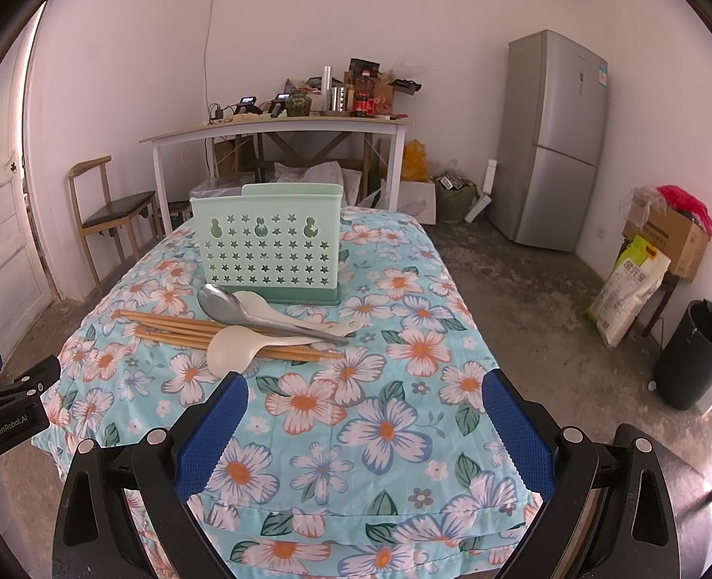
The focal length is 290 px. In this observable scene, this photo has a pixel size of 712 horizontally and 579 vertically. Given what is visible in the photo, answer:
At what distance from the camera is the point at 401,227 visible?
0.56 metres

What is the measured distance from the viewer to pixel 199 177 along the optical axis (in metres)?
2.08

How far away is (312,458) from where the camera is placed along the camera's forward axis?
197 millimetres

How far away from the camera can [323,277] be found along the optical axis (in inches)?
13.94

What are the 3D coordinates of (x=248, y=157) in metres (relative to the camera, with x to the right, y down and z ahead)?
(-0.776, -0.943, 1.824)

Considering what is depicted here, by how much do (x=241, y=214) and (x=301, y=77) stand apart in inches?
83.97

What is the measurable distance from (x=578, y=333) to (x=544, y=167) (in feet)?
3.54

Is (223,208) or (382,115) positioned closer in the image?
(223,208)

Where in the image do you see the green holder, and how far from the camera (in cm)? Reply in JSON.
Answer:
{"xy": [269, 243], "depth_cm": 33.0}

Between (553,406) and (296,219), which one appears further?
(553,406)

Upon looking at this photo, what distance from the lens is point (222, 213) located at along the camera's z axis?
0.31 meters

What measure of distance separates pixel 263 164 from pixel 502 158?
1787 millimetres

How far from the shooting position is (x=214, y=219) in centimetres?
31.2

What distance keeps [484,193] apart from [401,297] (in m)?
1.96

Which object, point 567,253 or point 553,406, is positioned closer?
point 553,406

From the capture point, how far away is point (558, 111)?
48.31 inches

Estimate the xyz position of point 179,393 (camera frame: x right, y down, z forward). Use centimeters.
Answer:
(-17.2, 9.9, 23.0)

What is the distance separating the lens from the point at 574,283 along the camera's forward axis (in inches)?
56.29
